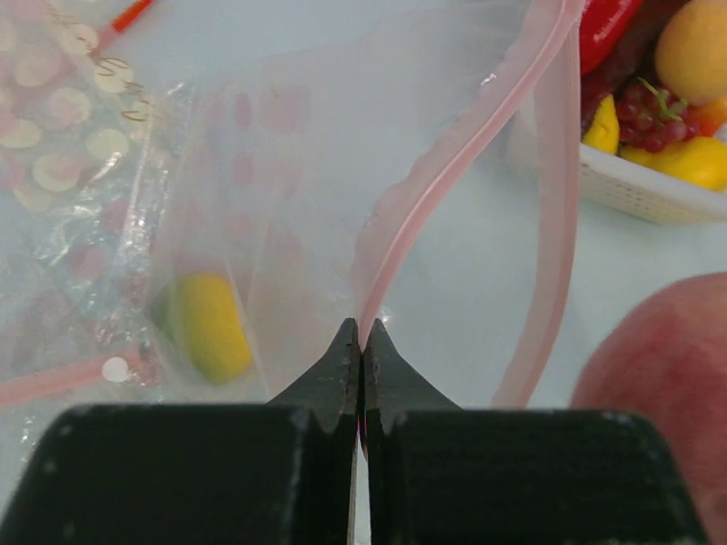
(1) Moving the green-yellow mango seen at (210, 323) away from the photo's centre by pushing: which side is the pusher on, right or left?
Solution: Right
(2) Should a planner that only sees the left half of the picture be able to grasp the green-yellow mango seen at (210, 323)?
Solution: Yes
